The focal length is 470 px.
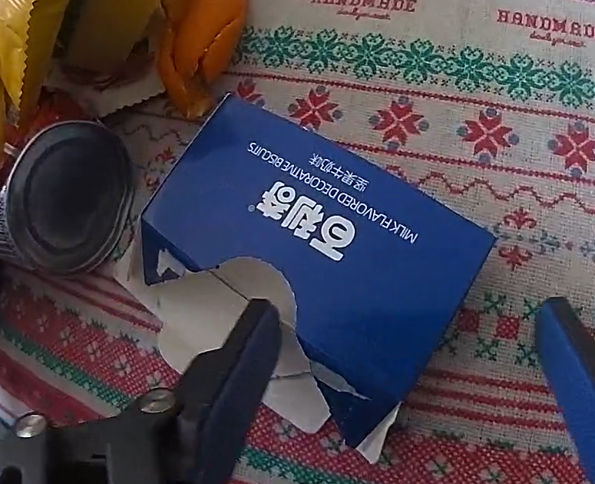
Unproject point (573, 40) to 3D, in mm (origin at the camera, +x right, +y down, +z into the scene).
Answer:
(93, -69, 131)

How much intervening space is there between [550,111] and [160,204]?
0.403 feet

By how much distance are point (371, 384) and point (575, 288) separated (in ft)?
0.206

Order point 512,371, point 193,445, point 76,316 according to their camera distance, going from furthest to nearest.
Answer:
1. point 76,316
2. point 512,371
3. point 193,445

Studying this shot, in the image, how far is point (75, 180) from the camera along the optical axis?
5.48 inches

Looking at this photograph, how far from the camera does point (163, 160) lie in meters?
0.164

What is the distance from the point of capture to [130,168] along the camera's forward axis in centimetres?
16.0

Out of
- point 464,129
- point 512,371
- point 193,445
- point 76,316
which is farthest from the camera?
point 76,316

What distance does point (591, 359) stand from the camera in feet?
0.261

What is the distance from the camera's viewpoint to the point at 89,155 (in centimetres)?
14.1

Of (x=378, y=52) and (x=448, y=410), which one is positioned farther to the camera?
(x=378, y=52)

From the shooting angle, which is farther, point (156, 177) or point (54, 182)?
point (156, 177)

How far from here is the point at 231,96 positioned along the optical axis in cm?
14.0

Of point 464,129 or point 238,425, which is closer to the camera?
point 238,425

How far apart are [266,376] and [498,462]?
65 mm

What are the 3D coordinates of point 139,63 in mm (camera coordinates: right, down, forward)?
(-63, -64, 165)

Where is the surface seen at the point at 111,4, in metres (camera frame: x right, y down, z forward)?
(-0.065, -0.073, 0.132)

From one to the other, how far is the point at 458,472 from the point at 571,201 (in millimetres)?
84

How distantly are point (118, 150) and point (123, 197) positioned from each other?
0.017 metres

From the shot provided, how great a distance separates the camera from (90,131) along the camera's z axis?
13.8cm

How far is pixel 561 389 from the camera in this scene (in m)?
0.088

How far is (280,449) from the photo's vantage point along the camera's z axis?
12.8cm

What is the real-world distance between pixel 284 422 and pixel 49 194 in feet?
0.314
